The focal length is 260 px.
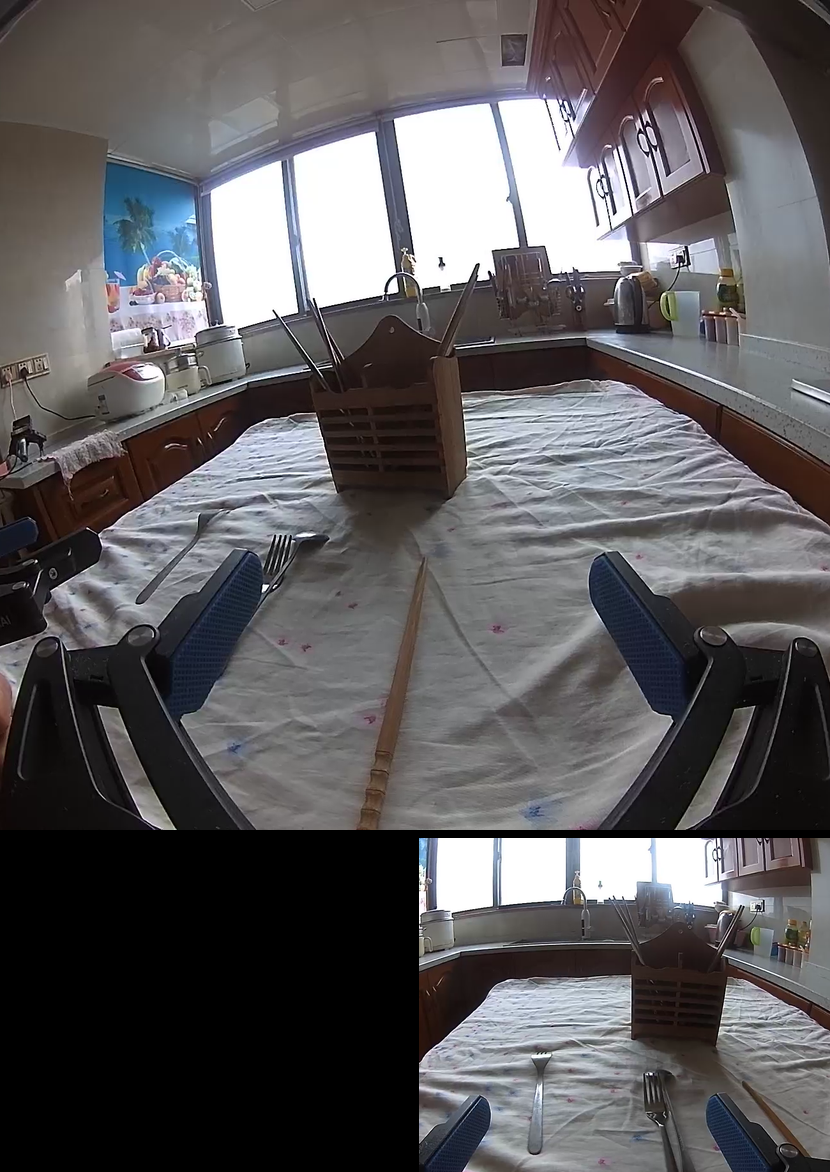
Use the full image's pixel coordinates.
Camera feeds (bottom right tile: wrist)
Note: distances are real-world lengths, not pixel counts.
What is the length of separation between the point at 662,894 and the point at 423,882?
2.054 meters

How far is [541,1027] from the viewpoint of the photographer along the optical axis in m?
0.445

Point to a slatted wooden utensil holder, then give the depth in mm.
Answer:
(678, 1005), 397 mm

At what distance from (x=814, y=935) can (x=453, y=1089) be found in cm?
128.8

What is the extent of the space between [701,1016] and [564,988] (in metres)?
0.397

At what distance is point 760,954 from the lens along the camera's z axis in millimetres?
1359

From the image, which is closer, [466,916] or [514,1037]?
[514,1037]

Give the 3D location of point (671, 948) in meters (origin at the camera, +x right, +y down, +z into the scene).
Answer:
(0.080, -0.095, 0.431)

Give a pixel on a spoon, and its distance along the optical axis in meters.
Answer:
(677, 1137), 0.219 meters

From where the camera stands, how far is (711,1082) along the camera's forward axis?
0.999 ft

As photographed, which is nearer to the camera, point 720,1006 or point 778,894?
point 720,1006

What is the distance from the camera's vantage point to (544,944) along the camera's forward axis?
1.407 meters

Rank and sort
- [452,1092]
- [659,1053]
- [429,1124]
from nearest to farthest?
[429,1124] → [452,1092] → [659,1053]

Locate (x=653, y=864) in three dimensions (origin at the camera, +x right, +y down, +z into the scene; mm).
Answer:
(270, -1188, 1994)

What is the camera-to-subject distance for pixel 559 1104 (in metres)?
0.256

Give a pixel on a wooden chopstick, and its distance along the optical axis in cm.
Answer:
(772, 1118), 23.6 cm

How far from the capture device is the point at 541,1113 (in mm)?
240

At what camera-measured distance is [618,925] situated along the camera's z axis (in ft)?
6.304

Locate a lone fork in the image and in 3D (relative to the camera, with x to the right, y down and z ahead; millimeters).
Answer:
(537,1103), at (-91, 104, 254)

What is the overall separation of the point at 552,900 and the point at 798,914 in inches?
71.85

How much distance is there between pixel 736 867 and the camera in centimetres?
139.6
